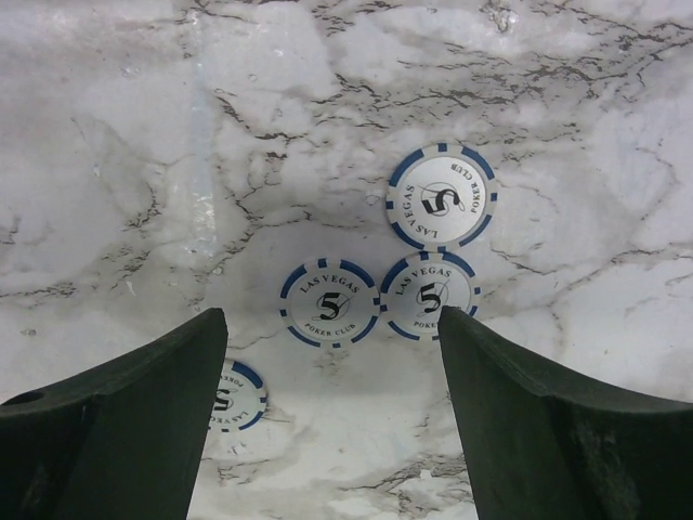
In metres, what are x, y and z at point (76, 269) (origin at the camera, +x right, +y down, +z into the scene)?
(-0.106, 0.003, 0.164)

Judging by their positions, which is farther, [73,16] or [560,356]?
[560,356]

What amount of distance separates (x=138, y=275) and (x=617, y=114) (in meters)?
0.184

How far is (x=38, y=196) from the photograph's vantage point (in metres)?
0.152

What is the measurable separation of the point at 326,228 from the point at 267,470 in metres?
0.132

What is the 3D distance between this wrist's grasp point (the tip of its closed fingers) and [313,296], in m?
0.023

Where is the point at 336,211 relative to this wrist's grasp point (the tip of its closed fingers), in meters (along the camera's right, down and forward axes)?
(0.001, -0.038, 0.007)

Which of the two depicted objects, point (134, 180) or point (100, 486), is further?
point (134, 180)

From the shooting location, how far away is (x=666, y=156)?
0.150 metres

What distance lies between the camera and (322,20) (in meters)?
0.131

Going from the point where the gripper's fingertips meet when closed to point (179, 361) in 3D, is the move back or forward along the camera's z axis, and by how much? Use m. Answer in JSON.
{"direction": "back", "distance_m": 0.042}

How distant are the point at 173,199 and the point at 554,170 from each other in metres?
0.138

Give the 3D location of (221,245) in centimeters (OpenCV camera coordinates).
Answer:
(-4.8, -0.6, 16.1)

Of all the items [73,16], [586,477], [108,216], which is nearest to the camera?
[586,477]

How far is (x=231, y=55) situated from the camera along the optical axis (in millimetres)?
134

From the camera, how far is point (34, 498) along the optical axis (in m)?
0.061

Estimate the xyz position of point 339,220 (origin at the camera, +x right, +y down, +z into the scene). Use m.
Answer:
(-0.004, -0.015, 0.158)

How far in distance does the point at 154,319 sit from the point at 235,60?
0.105 m

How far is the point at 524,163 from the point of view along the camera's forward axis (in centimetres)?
15.0

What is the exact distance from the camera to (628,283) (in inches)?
6.72

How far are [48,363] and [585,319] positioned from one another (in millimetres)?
230

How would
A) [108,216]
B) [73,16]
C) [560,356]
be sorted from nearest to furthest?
1. [73,16]
2. [108,216]
3. [560,356]

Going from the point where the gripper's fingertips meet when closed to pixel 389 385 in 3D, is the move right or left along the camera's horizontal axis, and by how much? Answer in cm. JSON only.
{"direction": "right", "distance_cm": 2.4}

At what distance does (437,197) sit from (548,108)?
4.7 cm

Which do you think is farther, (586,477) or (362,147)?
(362,147)

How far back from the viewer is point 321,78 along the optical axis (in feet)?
0.452

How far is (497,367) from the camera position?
0.092 m
